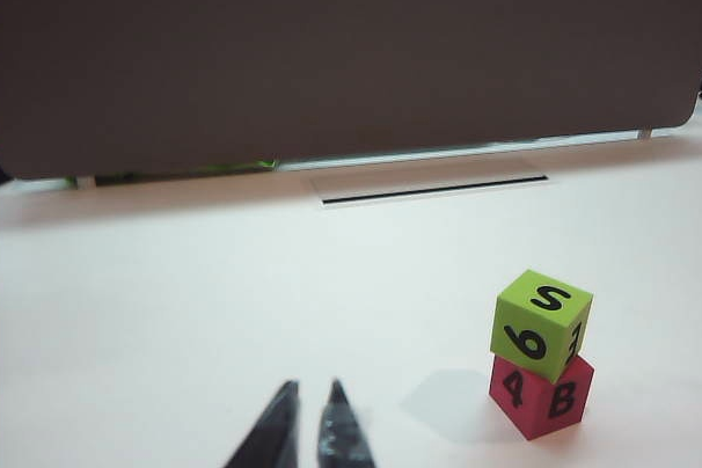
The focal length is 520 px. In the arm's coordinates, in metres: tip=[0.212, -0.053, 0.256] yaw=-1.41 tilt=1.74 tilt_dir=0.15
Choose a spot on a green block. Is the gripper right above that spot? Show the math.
Green block: at (540, 323)
Where the gripper would land: below the image
Offset right in the image ≈ 0.127 m
Offset up in the image ≈ 0.233 m
Image right, in the arm's axes = (cos(yaw), sin(yaw)) = (cos(-1.41), sin(-1.41)) = (0.160, -0.987)
Image up, in the arm's axes = (-sin(yaw), cos(yaw)) = (0.987, 0.160)
Move = offset right × image right + offset up × image up = 0.127 × (0.160, -0.987) + 0.233 × (0.987, 0.160) = (0.250, -0.088) m
Target = tip + move = (0.212, -0.053) + (0.250, -0.088) = (0.462, -0.141) m
Distance to move = √(0.250² + (-0.088)²) = 0.265 m
Lined up (within 0.02 m)? 0.265 ≥ 0.02, so no
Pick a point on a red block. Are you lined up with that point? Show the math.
Red block: at (540, 396)
Where the gripper would land: below the image
Offset right in the image ≈ 0.130 m
Offset up in the image ≈ 0.224 m
Image right, in the arm's axes = (cos(yaw), sin(yaw)) = (cos(-1.41), sin(-1.41)) = (0.160, -0.987)
Image up, in the arm's axes = (-sin(yaw), cos(yaw)) = (0.987, 0.160)
Move = offset right × image right + offset up × image up = 0.130 × (0.160, -0.987) + 0.224 × (0.987, 0.160) = (0.242, -0.092) m
Target = tip + move = (0.212, -0.053) + (0.242, -0.092) = (0.454, -0.145) m
Distance to move = √(0.242² + (-0.092)²) = 0.259 m
Lined up (within 0.02 m)? 0.259 ≥ 0.02, so no
